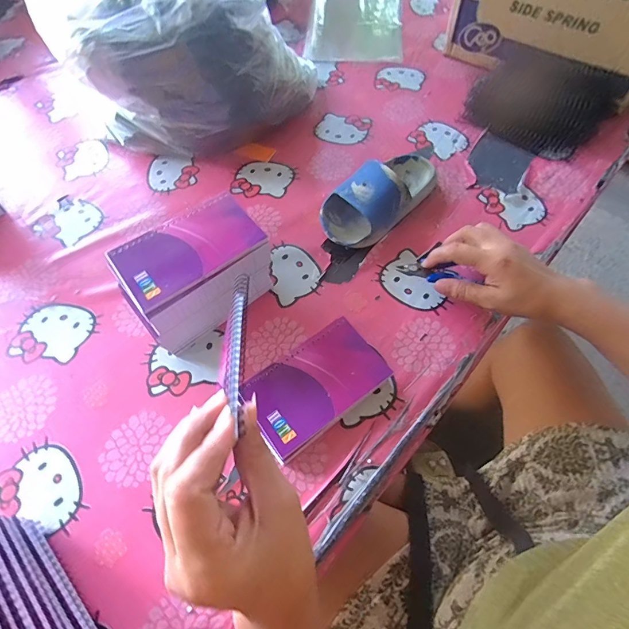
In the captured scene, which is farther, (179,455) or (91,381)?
(91,381)

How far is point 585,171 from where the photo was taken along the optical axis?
20.46 inches

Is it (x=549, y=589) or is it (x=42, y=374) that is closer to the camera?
(x=549, y=589)

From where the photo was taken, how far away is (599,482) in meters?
0.429

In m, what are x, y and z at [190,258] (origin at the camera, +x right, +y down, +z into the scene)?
(-0.114, -0.052, 0.356)

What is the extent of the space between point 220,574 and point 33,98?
2.608ft

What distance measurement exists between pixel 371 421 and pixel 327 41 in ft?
2.889

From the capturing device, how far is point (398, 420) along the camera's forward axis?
1.196ft

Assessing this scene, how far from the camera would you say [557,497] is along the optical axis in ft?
1.432

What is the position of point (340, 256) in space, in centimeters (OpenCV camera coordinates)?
(3.0, -6.9, 46.0)

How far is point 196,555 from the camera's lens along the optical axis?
0.166m

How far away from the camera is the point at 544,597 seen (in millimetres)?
213

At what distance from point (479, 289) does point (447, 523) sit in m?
0.299

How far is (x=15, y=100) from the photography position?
25.16 inches

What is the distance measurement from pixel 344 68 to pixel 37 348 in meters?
0.636

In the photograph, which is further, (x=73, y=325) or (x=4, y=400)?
(x=73, y=325)

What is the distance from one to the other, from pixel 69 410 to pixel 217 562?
11.47 inches

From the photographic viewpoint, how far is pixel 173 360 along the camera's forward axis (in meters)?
0.405

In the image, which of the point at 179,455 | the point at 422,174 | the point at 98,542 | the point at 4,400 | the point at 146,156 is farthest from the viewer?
the point at 146,156

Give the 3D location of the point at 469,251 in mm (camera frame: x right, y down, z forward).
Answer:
(150, -61, 373)

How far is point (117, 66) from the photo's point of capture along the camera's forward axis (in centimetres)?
44.7

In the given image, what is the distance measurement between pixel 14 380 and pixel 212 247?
0.254 metres

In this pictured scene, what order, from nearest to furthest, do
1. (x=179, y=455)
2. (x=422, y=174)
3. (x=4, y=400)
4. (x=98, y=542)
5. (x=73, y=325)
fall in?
(x=179, y=455)
(x=98, y=542)
(x=4, y=400)
(x=73, y=325)
(x=422, y=174)
